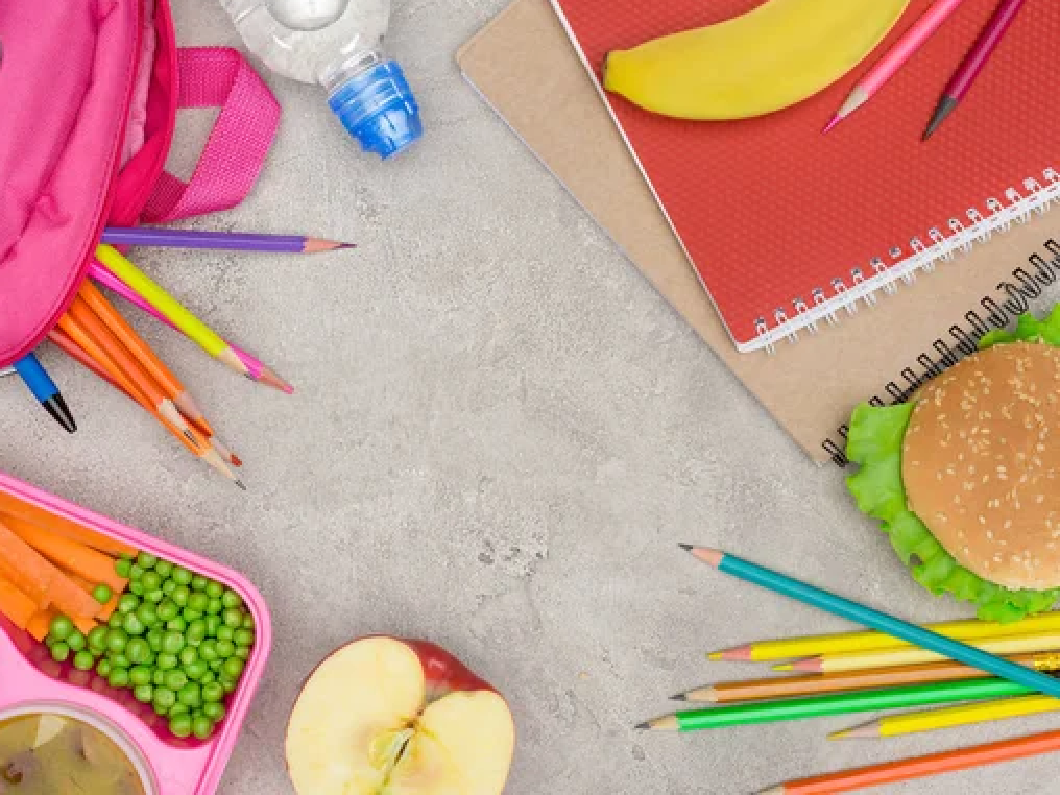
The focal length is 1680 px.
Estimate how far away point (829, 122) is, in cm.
59.4
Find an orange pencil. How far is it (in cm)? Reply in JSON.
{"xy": [142, 353], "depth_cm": 59.3}
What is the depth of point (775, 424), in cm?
60.9
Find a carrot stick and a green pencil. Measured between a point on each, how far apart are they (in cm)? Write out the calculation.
Carrot stick: at (42, 518), depth ≈ 58.6 cm
Green pencil: at (835, 704), depth ≈ 59.9 cm
Difference across the image ≈ 28.8 cm
Depth difference = 59.9 - 58.6 = 1.3 cm
Total distance = √(difference across the image² + depth difference²) = √(28.8² + 1.3²) = 28.8 cm
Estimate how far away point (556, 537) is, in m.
0.611
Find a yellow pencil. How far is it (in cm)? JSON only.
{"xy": [188, 320], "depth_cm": 59.0}
